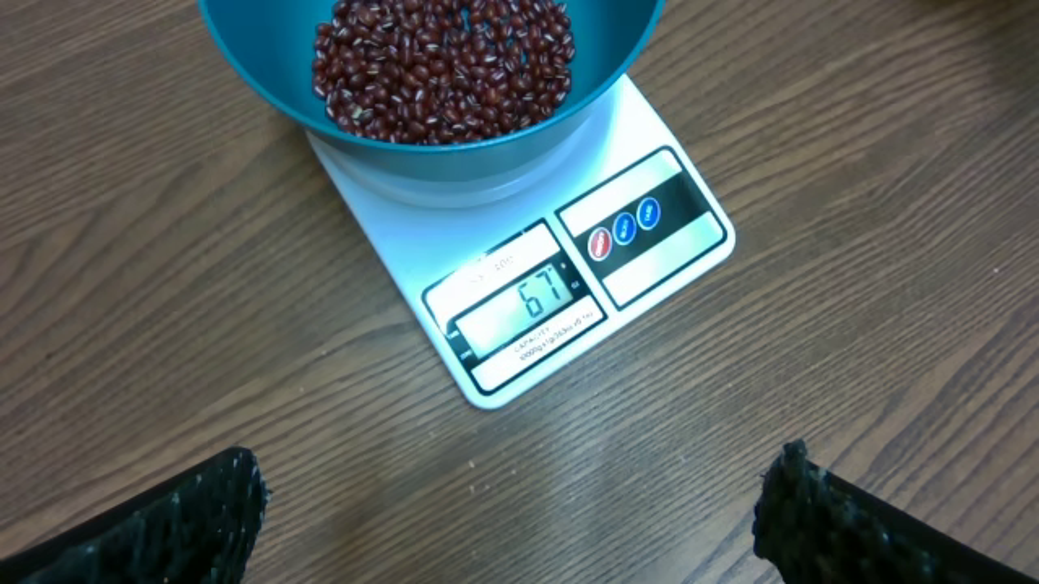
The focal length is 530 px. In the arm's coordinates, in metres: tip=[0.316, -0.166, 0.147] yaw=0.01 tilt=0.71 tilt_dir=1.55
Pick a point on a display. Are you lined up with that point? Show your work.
Display: pixel (536, 297)
Where the gripper would land if lowered vertically: (509, 450)
Error right in the image ≈ 0.011 m
Error up in the image ≈ 0.068 m
Image right, in the arm's axes = (cos(yaw), sin(yaw)) = (cos(0.01), sin(0.01)) = (1.000, 0.010)
Image up, in the arm's axes = (-sin(yaw), cos(yaw)) = (-0.010, 1.000)
Move = error right * image right + error up * image up = 0.011 * (1.000, 0.010) + 0.068 * (-0.010, 1.000) = (0.010, 0.068) m
Target = tip + move = (0.316, -0.166) + (0.010, 0.068) = (0.326, -0.098) m
Length of the move = sqrt(0.010^2 + 0.068^2) = 0.069 m
Lined up (within 0.02 m)? 0.069 >= 0.02, so no
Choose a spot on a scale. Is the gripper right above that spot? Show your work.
Scale: pixel (531, 253)
Where the gripper would land if lowered vertically: (509, 450)
Error right in the image ≈ 0.009 m
Error up in the image ≈ 0.088 m
Image right, in the arm's axes = (cos(yaw), sin(yaw)) = (cos(0.01), sin(0.01)) = (1.000, 0.010)
Image up, in the arm's axes = (-sin(yaw), cos(yaw)) = (-0.010, 1.000)
Move = error right * image right + error up * image up = 0.009 * (1.000, 0.010) + 0.088 * (-0.010, 1.000) = (0.008, 0.088) m
Target = tip + move = (0.316, -0.166) + (0.008, 0.088) = (0.324, -0.078) m
Length of the move = sqrt(0.008^2 + 0.088^2) = 0.088 m
Lined up (within 0.02 m)? 0.088 >= 0.02, so no
